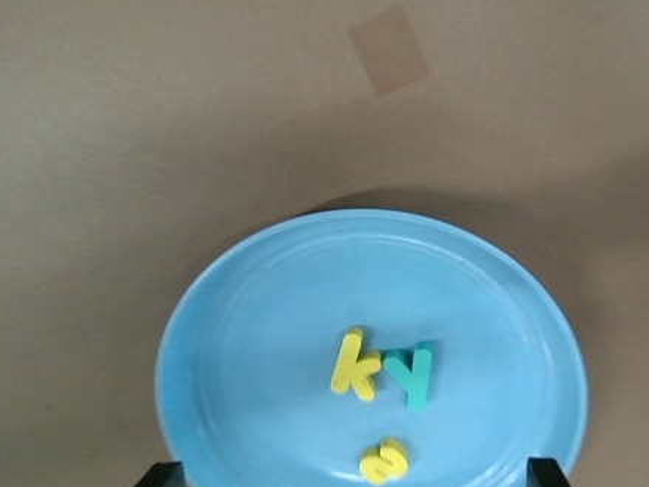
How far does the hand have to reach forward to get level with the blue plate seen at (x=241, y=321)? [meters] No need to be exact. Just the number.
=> 0.10
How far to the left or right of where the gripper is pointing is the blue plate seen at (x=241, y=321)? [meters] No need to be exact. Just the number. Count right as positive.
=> -0.06
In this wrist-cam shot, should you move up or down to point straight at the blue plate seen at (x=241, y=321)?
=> up
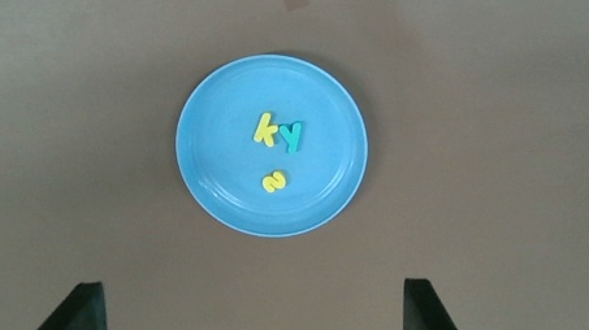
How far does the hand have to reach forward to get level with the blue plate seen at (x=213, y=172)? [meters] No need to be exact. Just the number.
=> 0.38
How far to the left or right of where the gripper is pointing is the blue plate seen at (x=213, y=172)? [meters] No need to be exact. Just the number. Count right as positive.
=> -0.07
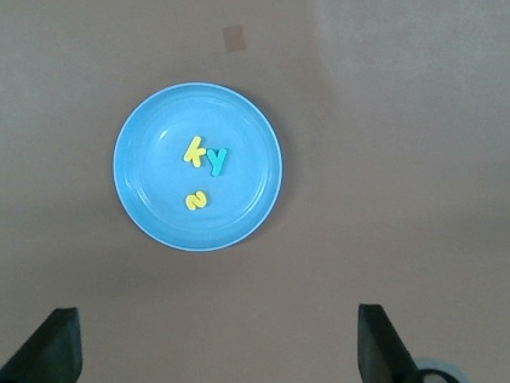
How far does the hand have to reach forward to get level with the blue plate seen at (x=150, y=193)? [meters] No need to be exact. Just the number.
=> 0.40
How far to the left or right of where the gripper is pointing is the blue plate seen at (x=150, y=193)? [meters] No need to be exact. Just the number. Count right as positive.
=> -0.11
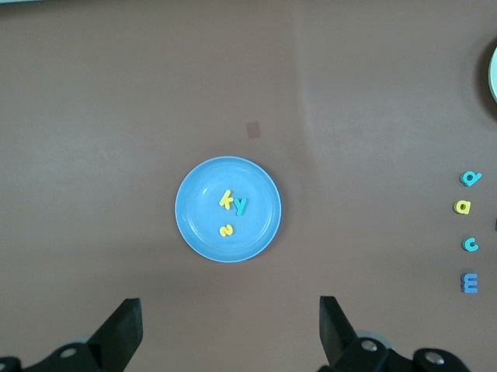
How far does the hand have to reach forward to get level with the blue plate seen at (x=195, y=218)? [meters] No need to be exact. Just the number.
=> 0.41
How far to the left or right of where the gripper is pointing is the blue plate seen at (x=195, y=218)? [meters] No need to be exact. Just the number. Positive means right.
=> -0.10
